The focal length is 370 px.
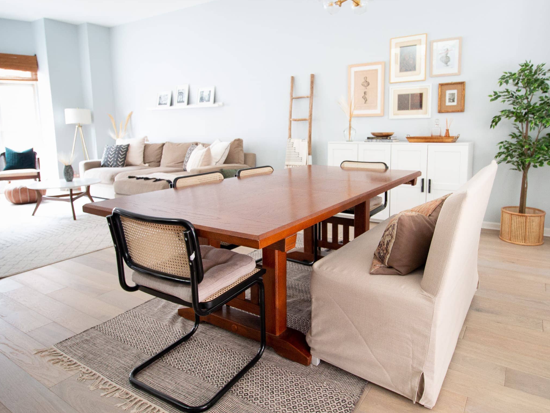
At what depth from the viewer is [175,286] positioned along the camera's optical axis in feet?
4.65

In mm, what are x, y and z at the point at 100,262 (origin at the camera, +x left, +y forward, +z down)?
(1378, 3059, 443)

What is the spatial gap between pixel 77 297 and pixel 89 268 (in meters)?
0.54

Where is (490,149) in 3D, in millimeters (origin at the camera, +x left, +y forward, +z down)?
(-2055, 3454, -541)

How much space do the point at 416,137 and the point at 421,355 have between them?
268 cm

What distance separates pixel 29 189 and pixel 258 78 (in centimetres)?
359

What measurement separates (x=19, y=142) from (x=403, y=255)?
7375mm

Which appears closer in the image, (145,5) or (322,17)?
(322,17)

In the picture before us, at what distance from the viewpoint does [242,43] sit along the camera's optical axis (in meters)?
5.03

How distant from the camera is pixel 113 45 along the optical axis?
22.0ft

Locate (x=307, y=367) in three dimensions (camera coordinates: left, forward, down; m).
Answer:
(-0.14, 1.64, 0.70)

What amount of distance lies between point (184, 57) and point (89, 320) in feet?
15.2

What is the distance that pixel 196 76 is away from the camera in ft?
18.5

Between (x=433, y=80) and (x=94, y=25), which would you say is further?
(x=94, y=25)

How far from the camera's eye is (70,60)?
6.61 metres

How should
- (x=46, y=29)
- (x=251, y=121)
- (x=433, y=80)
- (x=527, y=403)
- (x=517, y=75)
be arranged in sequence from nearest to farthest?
(x=527, y=403), (x=517, y=75), (x=433, y=80), (x=251, y=121), (x=46, y=29)

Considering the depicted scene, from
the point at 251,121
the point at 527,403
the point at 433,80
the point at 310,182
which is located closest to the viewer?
the point at 527,403

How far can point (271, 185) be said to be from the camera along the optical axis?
217 cm

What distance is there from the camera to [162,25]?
19.4 feet

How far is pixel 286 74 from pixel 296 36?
45cm

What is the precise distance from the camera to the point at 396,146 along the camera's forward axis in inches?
142

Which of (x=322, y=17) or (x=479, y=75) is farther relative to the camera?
(x=322, y=17)

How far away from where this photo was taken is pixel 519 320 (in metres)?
1.91
